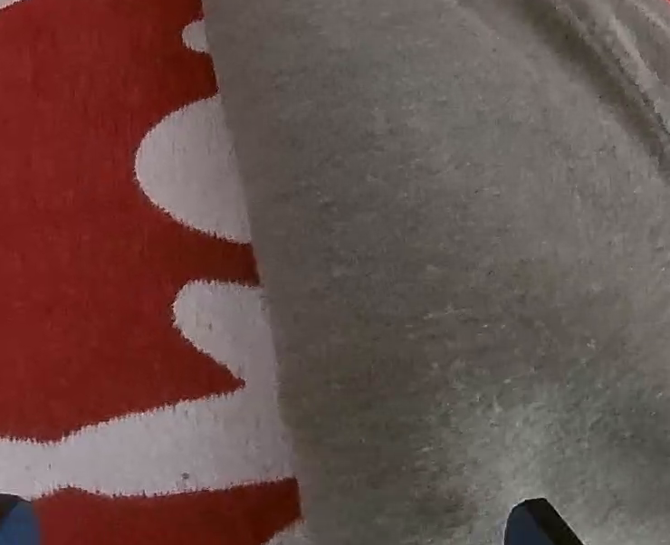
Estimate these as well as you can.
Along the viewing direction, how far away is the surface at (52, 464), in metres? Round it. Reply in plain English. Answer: From the lens, the surface at (52, 464) is about 0.12m away.
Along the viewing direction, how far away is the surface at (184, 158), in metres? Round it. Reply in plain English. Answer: From the lens, the surface at (184, 158) is about 0.15m away.
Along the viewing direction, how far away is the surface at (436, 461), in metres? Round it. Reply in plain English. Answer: From the lens, the surface at (436, 461) is about 0.11m away.
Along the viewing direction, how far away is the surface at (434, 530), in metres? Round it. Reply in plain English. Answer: From the lens, the surface at (434, 530) is about 0.10m away.
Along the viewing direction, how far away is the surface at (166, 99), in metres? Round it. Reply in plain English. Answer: From the lens, the surface at (166, 99) is about 0.16m away.
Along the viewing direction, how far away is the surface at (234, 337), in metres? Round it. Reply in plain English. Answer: From the lens, the surface at (234, 337) is about 0.14m away.
